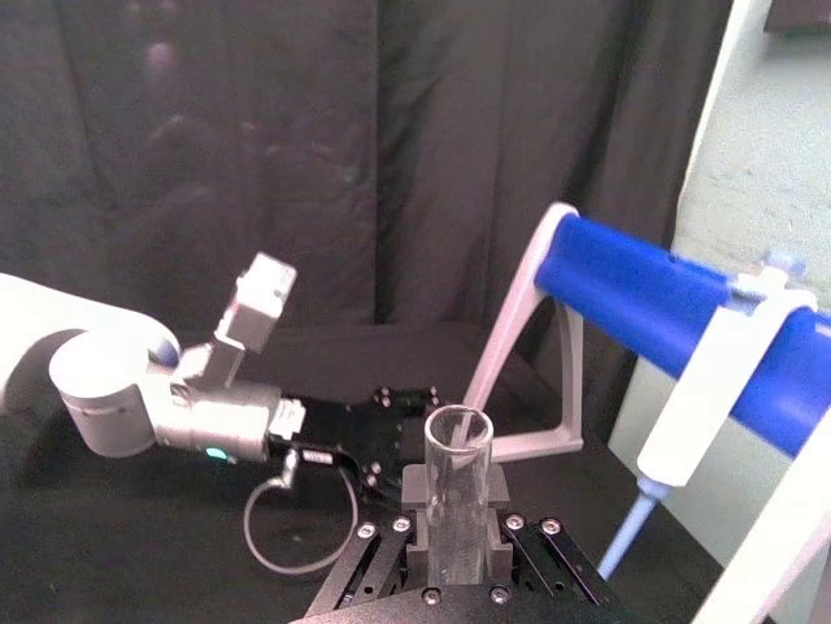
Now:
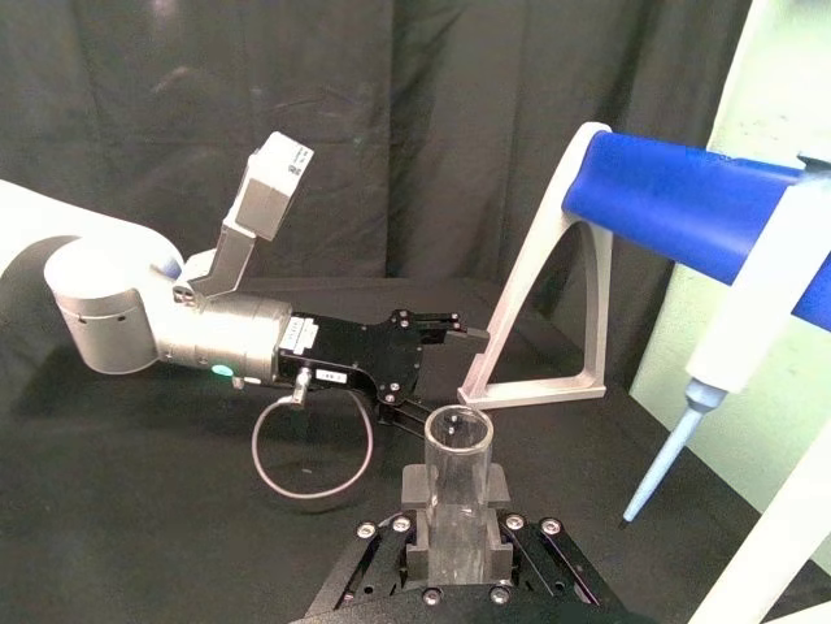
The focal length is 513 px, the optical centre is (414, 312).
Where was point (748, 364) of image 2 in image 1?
[690, 462]
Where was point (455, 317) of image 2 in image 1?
[433, 392]
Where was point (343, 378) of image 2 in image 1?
[329, 459]
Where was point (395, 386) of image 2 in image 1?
[376, 468]
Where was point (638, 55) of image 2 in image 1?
[611, 113]
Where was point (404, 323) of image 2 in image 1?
[386, 400]
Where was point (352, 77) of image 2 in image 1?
[339, 139]
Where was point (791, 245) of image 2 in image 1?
[722, 360]
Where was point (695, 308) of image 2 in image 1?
hidden
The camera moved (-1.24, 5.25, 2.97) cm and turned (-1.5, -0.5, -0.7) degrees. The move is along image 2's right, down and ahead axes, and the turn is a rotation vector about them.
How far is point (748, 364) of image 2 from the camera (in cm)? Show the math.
Same point in image 1: (690, 462)
Lens distortion: small
Without the rotation = (690, 462) rotated by (1.5, 0.5, 0.7) degrees = (692, 452)
Shift in y = 452 − 364 = 88 px
Pixels from centre = 452 − 312 = 140 px
Depth = (focal length × move down − pixels from centre × move ahead) / shift = (513 × 5.25 − 140 × 2.97) / 88 = (2693.25 − 415.8) / 88 = 2277.45 / 88 = 25.9 cm
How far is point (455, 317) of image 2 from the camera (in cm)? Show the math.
Same point in image 1: (433, 392)
Lens distortion: small
Without the rotation = (433, 392) rotated by (1.5, 0.5, 0.7) degrees = (437, 379)
Shift in y = 379 − 317 = 62 px
Pixels from centre = 379 − 312 = 67 px
Depth = (focal length × move down − pixels from centre × move ahead) / shift = (513 × 5.25 − 67 × 2.97) / 62 = (2693.25 − 198.99) / 62 = 2494.26 / 62 = 40.2 cm
